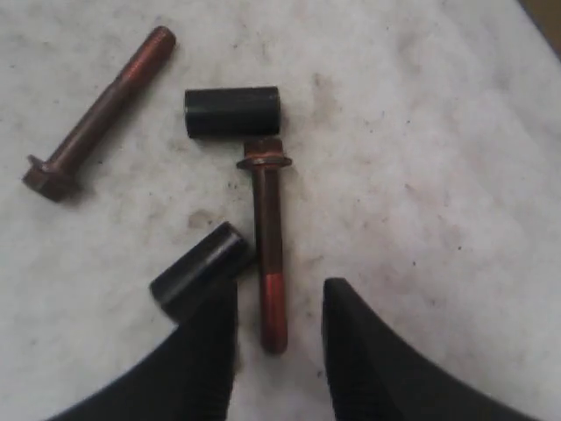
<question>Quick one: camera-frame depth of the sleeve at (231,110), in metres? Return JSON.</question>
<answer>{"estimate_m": 0.152}</answer>
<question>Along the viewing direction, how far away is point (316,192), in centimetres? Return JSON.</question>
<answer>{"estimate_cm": 16.5}</answer>
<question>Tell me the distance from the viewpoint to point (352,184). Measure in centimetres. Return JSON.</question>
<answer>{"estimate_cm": 16.6}</answer>
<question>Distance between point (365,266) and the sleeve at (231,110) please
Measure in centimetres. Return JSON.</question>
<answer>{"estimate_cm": 7.6}</answer>
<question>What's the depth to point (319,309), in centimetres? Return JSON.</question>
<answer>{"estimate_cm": 15.9}</answer>
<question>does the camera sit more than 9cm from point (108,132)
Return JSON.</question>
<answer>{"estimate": true}</answer>
